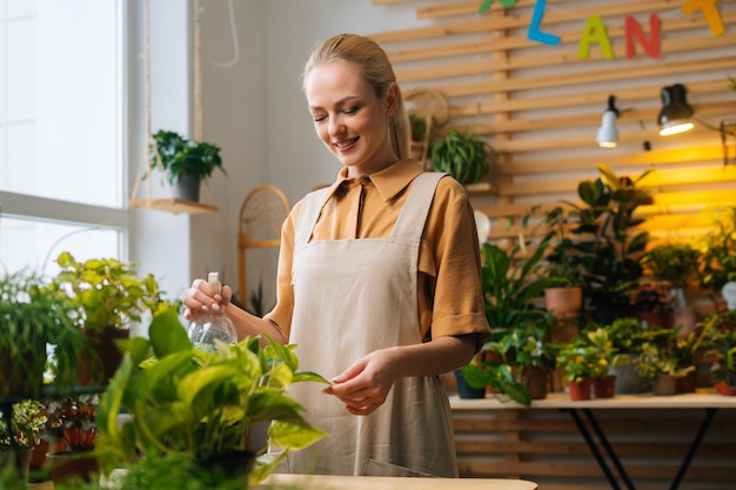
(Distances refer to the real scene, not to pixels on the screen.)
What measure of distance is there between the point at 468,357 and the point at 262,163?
11.8ft

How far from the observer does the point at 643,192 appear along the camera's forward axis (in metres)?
4.37

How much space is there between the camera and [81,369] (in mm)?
1117

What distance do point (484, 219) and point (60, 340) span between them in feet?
11.4

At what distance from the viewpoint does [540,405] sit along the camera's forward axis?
12.3 ft

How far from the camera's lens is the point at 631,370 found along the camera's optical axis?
3.97m

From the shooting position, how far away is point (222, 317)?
150 centimetres

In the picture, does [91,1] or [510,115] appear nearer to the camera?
[91,1]

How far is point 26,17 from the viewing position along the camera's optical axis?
3.57m

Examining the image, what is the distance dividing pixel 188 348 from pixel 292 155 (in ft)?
13.5

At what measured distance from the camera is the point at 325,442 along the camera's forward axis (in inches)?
64.1

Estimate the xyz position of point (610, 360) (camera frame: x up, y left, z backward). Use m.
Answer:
(-0.52, -1.10, -3.93)

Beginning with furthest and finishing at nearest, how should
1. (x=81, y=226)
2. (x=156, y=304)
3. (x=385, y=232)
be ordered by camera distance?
1. (x=81, y=226)
2. (x=385, y=232)
3. (x=156, y=304)

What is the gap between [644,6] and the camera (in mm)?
4523

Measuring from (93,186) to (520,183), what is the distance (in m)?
2.20

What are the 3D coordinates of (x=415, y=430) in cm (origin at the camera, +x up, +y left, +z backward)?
(-35, -9, -162)

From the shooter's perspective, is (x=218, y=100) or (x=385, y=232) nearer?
(x=385, y=232)

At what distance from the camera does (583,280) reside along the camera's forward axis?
14.5 feet

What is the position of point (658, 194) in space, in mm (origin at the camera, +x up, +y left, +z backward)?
(261, -1503, -4500)

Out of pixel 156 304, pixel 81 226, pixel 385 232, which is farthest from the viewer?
pixel 81 226

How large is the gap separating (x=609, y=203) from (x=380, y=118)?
9.97ft

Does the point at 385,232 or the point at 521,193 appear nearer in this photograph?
the point at 385,232

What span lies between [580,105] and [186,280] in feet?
7.44
